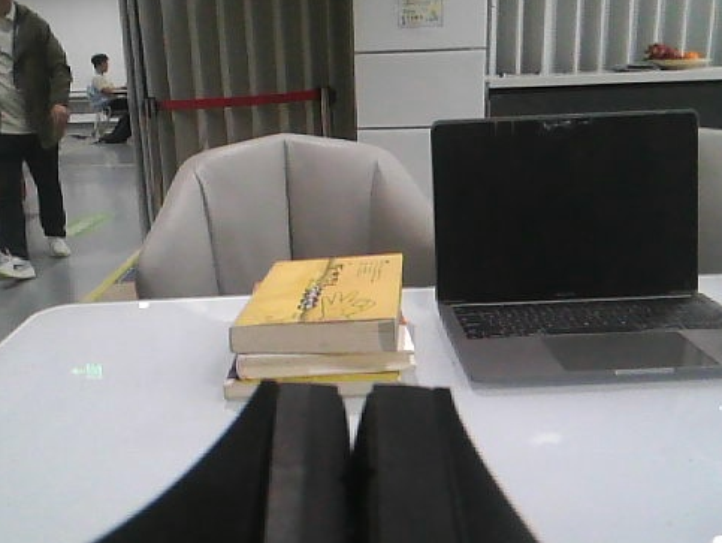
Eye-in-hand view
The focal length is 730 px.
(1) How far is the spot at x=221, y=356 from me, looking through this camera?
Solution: 73.4 centimetres
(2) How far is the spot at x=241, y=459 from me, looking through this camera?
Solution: 9.3 centimetres
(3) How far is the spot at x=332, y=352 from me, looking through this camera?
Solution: 63.2 centimetres
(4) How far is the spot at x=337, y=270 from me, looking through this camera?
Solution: 78.1 centimetres
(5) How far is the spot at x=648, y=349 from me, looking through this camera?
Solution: 68.9 centimetres
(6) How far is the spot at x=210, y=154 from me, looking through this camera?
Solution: 119.8 centimetres
